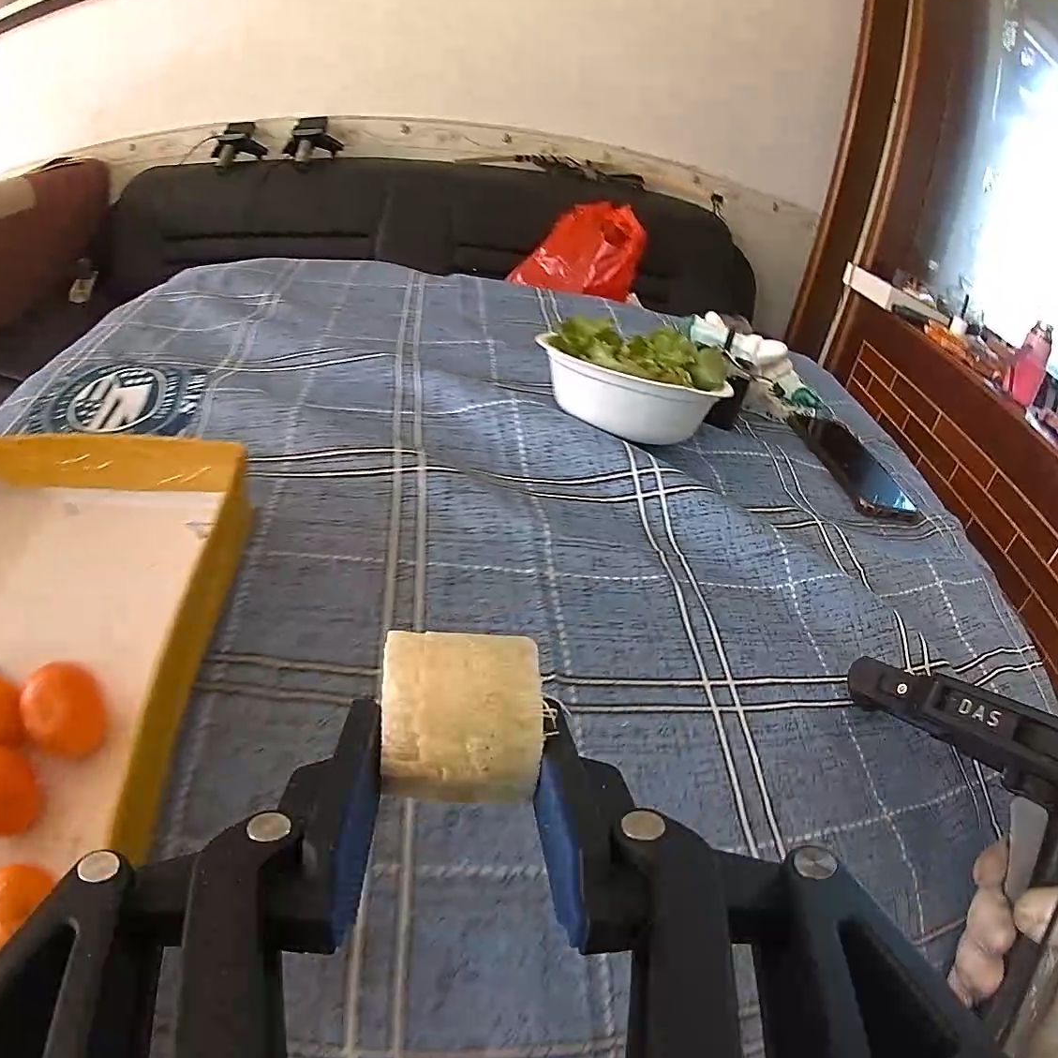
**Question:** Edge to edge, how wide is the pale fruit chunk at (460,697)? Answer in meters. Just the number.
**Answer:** 0.028

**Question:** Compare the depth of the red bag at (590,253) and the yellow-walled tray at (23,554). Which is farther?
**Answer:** red bag

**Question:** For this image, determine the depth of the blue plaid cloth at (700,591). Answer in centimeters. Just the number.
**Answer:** 30.5

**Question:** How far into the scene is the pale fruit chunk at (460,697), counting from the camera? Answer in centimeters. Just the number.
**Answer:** 10.0

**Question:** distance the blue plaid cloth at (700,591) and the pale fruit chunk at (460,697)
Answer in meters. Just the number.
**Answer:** 0.246

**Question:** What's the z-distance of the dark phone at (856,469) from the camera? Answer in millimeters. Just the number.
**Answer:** 418

